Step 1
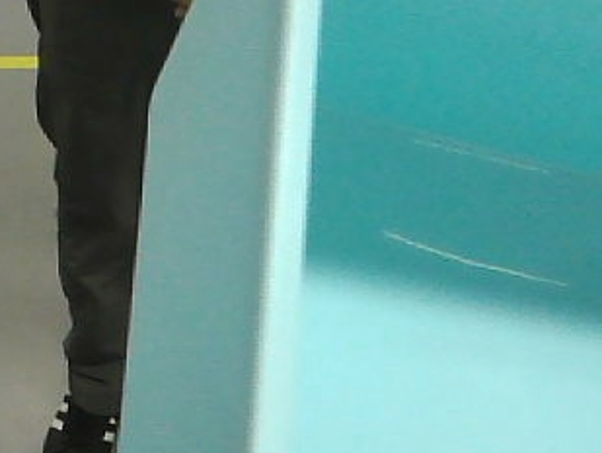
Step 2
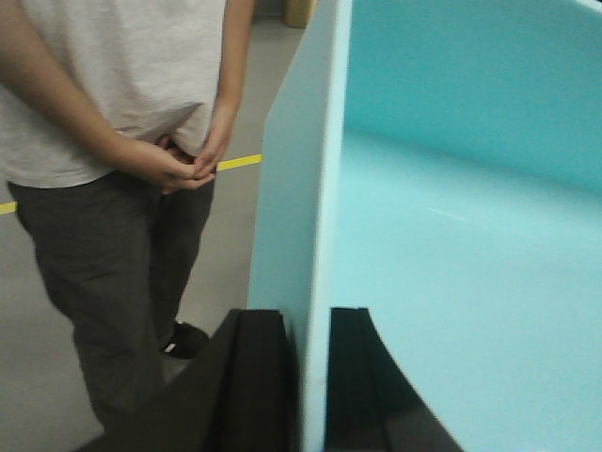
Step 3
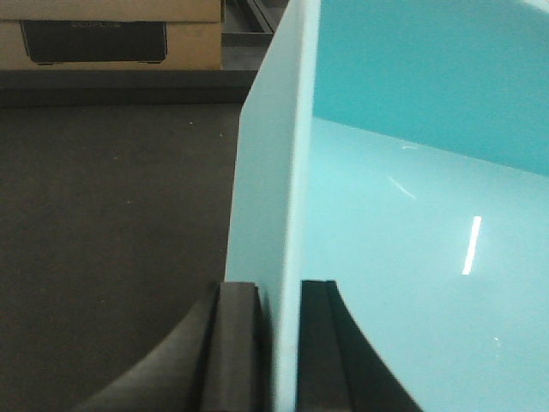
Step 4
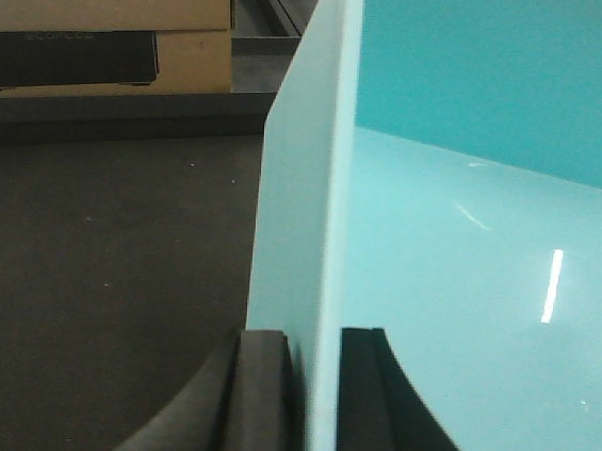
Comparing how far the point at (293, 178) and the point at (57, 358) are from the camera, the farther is the point at (57, 358).
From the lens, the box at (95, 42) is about 70.3 cm away.
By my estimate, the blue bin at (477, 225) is 24.0 cm from the camera.
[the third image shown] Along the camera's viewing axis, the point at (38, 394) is 45.3 cm out.
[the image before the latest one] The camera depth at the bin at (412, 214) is 23.4 cm.
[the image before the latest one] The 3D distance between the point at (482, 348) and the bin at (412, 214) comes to 7.7 cm.
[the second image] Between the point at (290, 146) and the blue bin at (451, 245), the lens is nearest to the point at (290, 146).
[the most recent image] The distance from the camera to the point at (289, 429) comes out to 8.7 cm.
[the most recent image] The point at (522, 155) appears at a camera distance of 25.1 cm.
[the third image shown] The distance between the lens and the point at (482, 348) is 22.2 cm.
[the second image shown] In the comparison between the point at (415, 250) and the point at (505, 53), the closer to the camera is the point at (505, 53).
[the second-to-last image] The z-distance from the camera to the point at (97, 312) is 52.6 cm.
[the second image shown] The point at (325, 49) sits 13.4 cm from the camera.
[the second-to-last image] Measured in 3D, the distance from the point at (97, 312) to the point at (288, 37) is 48.1 cm.
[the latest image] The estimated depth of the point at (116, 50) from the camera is 71.7 cm.
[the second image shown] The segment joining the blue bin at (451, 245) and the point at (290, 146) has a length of 11.4 cm.
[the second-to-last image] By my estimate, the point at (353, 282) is 21.7 cm from the camera.
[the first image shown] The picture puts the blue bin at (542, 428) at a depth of 24.9 cm.
